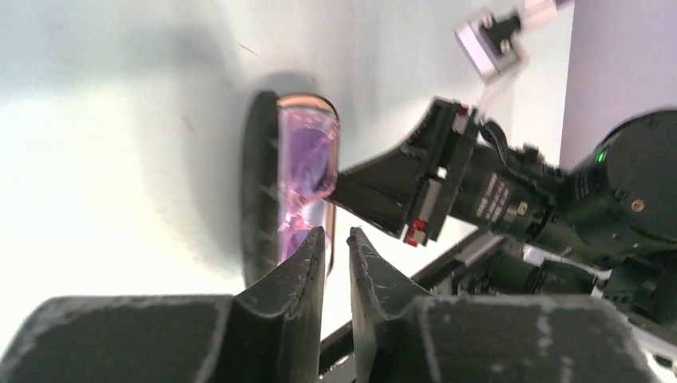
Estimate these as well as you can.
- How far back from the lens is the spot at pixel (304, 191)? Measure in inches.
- 10.1 inches or so.
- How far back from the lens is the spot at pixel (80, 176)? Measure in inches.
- 7.7 inches or so.
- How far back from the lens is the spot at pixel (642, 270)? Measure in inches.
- 7.9 inches or so.
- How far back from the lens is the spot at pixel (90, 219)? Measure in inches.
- 8.0 inches or so.
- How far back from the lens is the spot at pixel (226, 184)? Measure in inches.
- 9.9 inches or so.
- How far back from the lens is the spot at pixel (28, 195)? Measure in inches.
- 7.2 inches or so.
